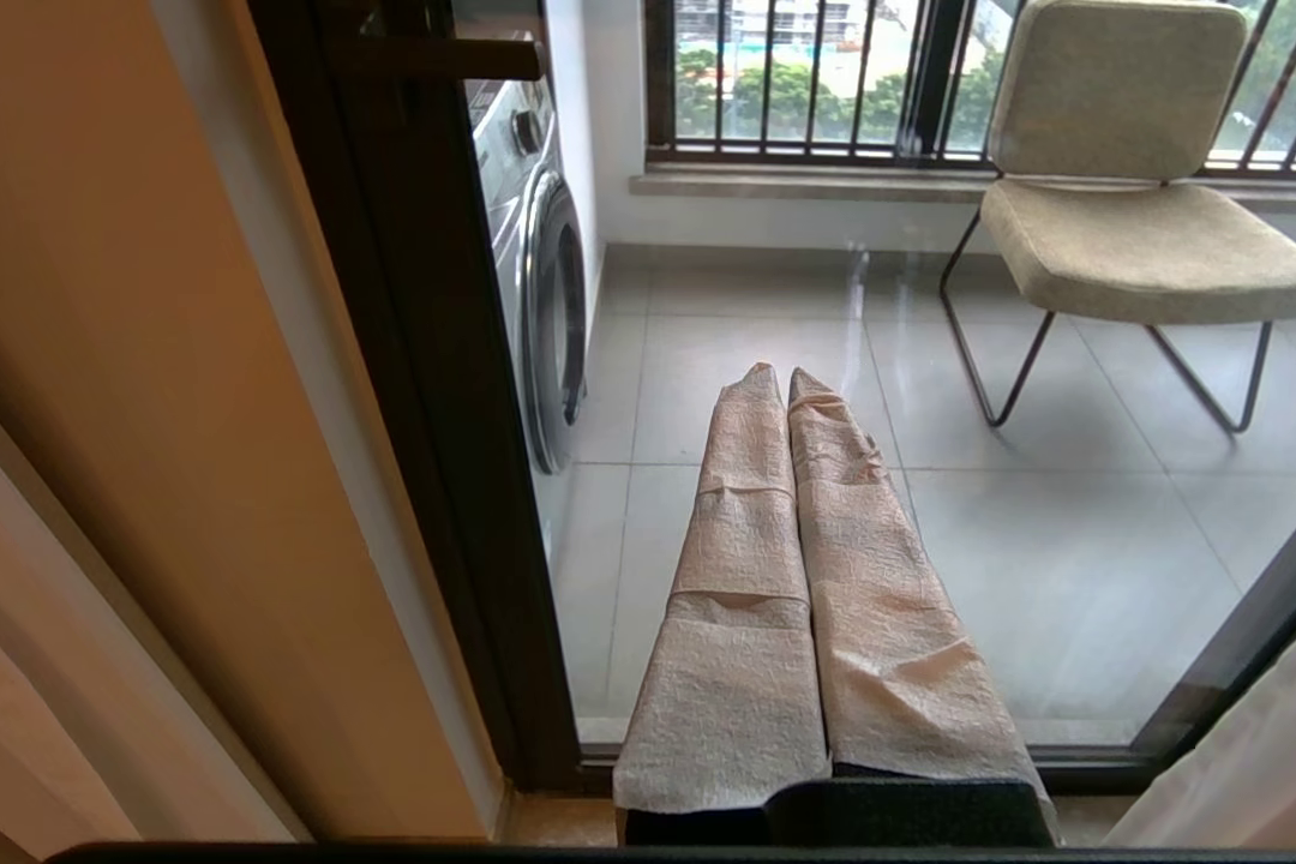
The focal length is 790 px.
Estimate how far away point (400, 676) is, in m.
0.731
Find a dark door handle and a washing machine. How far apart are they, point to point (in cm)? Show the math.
Dark door handle: pixel (360, 55), depth: about 41.4 cm
Washing machine: pixel (531, 208), depth: about 101.2 cm
Gap in the image plane: about 11.9 cm
Depth gap = 101.2 - 41.4 = 59.8 cm
Total distance = sqrt(gap in the image plane^2 + depth gap^2) = sqrt(11.9^2 + 59.8^2) = 61.0 cm
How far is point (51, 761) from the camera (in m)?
0.587
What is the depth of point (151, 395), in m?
0.516
